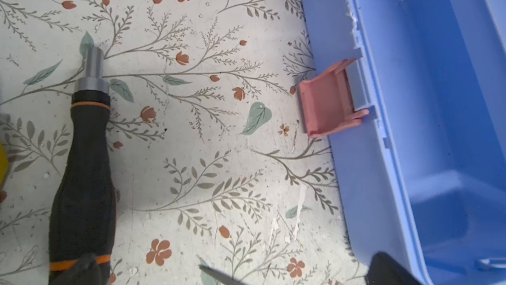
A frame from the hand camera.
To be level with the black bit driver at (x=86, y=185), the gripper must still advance 6.8 centimeters.
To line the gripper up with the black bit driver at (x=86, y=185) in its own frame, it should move 8.7 centimeters left and 2.3 centimeters down.
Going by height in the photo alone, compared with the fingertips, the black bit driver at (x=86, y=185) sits higher.
